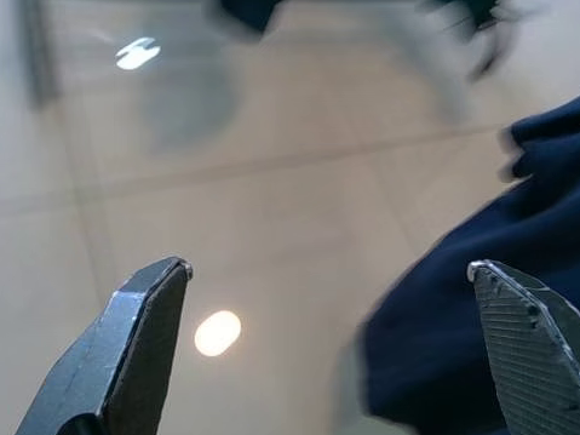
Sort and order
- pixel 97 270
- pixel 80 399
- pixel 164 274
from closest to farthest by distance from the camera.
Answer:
pixel 80 399
pixel 164 274
pixel 97 270

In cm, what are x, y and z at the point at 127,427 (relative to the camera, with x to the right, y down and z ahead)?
(-2.4, 3.1, 7.4)

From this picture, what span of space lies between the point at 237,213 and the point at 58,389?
773 mm

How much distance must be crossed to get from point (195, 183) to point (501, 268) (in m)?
0.778

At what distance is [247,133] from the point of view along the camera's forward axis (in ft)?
3.006

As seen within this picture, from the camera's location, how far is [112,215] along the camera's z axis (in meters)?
0.796

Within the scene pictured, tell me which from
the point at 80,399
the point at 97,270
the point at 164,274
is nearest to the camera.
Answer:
the point at 80,399

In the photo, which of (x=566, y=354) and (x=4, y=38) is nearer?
(x=566, y=354)

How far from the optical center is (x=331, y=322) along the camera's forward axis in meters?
0.800

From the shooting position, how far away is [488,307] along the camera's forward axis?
0.106 meters

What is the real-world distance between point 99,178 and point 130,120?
128 millimetres

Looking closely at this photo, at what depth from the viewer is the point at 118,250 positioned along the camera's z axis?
77.1 cm

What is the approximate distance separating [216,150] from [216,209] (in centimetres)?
11.7

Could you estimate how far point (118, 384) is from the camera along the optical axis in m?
0.071

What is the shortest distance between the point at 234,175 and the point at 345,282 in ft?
0.890

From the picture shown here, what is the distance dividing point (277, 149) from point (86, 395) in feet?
2.812

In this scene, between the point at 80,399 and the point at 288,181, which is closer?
the point at 80,399

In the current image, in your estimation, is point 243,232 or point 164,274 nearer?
point 164,274

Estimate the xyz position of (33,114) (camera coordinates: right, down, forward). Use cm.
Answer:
(-44.2, -17.8, 84.4)

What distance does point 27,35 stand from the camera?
907mm

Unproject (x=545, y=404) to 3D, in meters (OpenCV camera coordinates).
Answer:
(0.042, 0.031, 0.080)

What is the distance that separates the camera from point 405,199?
916mm

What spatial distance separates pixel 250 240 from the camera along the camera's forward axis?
2.705 ft
